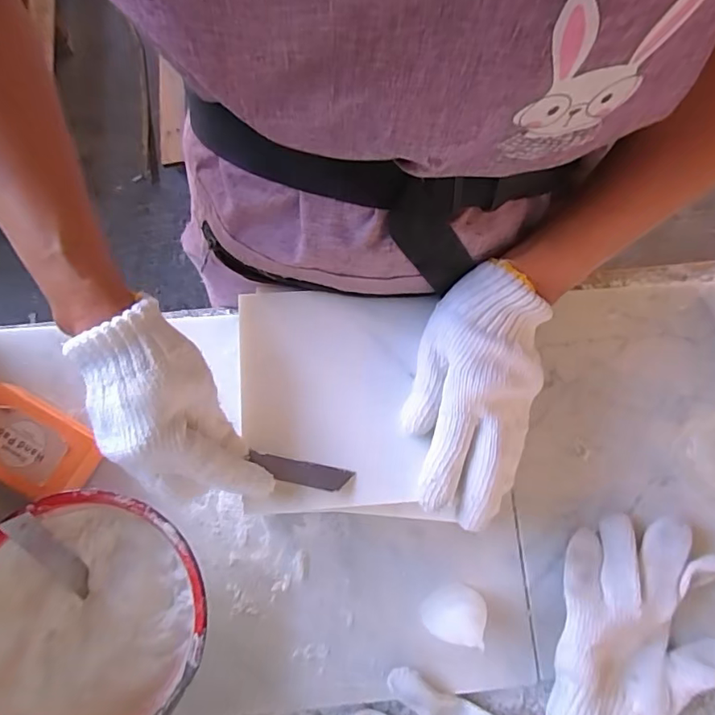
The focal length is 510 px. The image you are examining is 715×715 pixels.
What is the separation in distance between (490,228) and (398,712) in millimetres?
354

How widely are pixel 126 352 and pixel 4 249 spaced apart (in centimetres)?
125.9

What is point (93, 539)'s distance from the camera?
1.200 feet

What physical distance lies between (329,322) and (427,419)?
0.097 metres

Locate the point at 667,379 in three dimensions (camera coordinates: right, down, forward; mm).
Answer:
(262, 19, 431)

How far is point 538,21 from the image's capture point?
160mm

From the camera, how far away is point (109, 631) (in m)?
0.349

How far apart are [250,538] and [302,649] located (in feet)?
0.291

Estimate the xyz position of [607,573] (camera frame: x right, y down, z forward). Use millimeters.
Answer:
(186, 161, 379)

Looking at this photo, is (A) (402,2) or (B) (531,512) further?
(B) (531,512)

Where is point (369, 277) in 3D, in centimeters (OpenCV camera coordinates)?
(0.8, -5.3, 33.5)

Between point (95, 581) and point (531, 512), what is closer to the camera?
point (95, 581)

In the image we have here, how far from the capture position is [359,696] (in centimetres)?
37.3

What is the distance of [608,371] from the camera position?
0.426 meters

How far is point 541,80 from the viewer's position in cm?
17.8

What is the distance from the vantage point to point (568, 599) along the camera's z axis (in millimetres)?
371

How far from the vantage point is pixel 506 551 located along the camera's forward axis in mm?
401

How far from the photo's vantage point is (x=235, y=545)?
394 millimetres

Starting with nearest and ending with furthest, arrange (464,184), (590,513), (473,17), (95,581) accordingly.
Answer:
1. (473,17)
2. (464,184)
3. (95,581)
4. (590,513)

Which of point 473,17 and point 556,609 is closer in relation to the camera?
point 473,17

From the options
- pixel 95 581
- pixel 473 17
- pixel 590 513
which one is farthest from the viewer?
pixel 590 513

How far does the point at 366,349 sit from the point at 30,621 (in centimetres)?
29.6

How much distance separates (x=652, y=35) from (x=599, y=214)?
0.143 m
